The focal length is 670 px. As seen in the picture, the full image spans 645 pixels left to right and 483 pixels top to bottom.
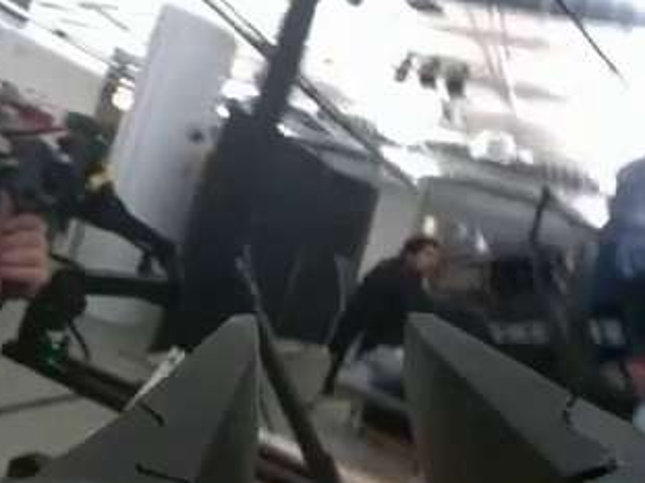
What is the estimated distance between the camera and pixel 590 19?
349.9cm

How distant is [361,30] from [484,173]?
4.190ft

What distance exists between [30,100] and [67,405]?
2423 mm

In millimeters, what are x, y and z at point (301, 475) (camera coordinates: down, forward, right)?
(279, 812, -27)

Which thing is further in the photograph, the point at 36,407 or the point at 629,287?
the point at 36,407

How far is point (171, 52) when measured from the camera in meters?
4.269

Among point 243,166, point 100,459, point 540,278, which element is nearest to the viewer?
point 100,459

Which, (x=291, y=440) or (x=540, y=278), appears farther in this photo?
(x=291, y=440)

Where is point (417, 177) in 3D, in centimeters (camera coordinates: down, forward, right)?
(-44.7, 471.7, 64.7)

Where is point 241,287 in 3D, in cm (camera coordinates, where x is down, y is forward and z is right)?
(5.6, 82.7, -10.1)

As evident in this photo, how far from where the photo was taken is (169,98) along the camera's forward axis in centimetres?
429.0

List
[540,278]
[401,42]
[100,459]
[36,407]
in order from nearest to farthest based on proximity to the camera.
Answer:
[100,459] → [540,278] → [36,407] → [401,42]

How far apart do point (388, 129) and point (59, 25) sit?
2.409 metres

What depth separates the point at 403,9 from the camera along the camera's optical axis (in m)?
3.873

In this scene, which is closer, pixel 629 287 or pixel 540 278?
pixel 540 278

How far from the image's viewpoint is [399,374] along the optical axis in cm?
129.3

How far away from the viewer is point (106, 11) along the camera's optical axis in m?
4.563

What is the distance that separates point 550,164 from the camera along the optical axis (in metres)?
4.613

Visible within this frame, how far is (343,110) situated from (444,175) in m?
0.849

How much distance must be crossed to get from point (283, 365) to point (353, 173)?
424.1 centimetres

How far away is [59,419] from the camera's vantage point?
2905 mm

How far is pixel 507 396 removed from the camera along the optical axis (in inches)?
3.05

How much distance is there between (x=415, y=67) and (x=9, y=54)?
2.810m
